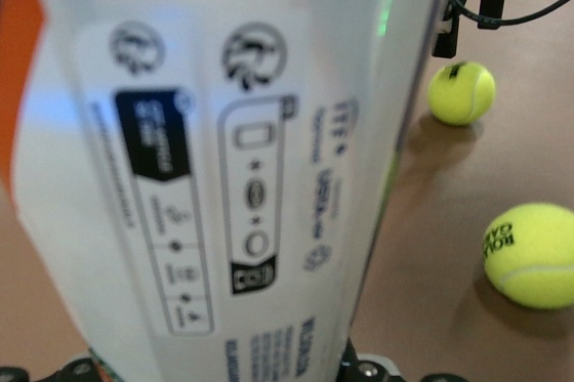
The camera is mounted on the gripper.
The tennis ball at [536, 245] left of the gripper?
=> No.
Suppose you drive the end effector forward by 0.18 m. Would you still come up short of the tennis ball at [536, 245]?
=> No.
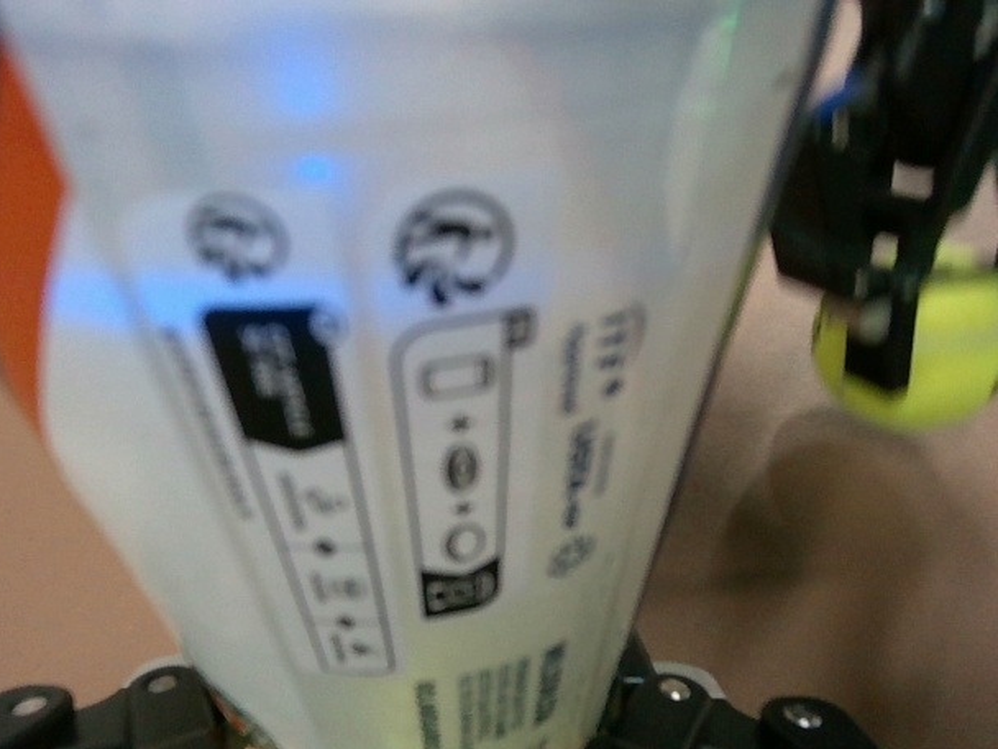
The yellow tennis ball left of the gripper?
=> No.
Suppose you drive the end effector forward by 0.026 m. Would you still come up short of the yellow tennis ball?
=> Yes.
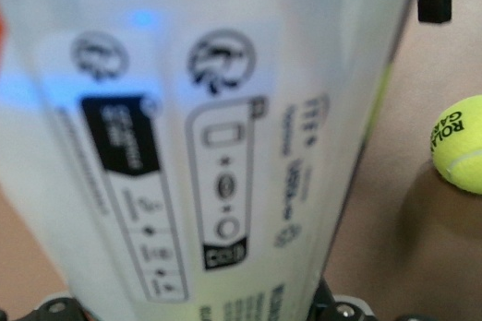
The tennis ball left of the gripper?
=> No.
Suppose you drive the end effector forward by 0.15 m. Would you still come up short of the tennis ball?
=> No.
